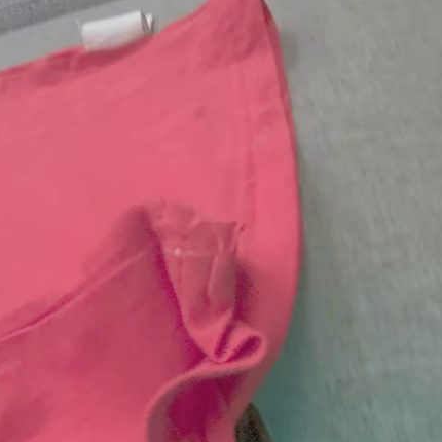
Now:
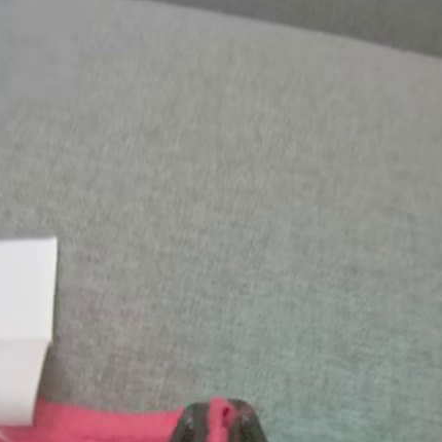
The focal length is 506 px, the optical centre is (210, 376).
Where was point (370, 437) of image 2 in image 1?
[440, 55]
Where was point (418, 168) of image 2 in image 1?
out of view
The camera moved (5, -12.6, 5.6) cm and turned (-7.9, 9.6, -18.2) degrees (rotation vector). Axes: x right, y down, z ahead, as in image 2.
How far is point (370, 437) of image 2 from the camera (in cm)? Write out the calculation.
In image 1: (440, 55)
Lens distortion: too large to triangulate
Depth ≈ 12.0 cm
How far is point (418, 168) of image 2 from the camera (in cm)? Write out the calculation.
In image 1: out of view, so can't triangulate
Depth ≈ 16.7 cm
